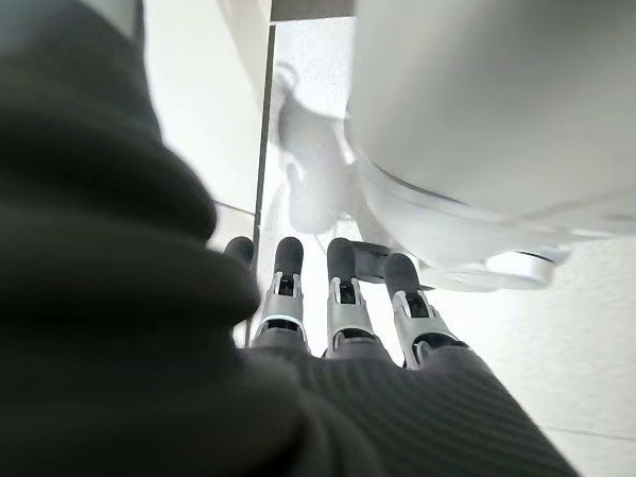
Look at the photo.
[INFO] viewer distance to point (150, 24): 24.3 cm.
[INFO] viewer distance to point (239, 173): 42.5 cm.
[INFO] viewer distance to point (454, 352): 8.1 cm.
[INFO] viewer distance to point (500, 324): 49.5 cm.
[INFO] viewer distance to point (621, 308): 49.1 cm.
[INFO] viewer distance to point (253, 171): 47.0 cm.
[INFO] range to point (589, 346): 48.8 cm.
